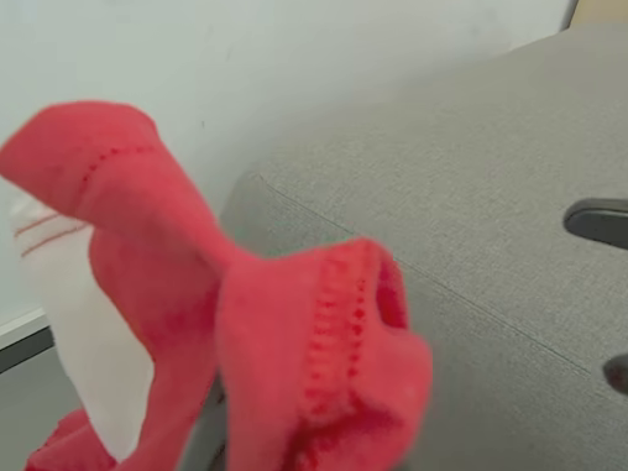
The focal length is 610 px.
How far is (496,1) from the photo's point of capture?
1.402 meters

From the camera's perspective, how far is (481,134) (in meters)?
0.692

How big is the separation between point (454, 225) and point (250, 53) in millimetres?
463

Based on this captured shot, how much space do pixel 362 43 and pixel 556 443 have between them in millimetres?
799

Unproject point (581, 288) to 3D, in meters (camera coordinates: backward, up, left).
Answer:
(-0.502, -0.044, -0.218)

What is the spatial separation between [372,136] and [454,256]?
202 mm

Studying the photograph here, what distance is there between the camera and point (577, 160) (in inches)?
25.76

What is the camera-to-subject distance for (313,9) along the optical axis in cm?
94.0

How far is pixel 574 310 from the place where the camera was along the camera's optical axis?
0.488 metres

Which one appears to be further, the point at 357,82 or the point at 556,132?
the point at 357,82

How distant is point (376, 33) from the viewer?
43.37 inches

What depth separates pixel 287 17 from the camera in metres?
0.906

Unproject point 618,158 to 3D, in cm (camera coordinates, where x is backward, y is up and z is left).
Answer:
(-66.7, 8.2, -32.7)

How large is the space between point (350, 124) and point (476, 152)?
0.477 feet

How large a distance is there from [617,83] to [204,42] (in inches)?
22.51

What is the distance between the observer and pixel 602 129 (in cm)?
72.6

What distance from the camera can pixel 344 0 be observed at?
98.9 cm

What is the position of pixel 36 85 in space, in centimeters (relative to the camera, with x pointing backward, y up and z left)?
(-64.5, 16.4, 30.4)

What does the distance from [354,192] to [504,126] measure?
22.6 cm

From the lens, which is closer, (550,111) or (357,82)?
(550,111)
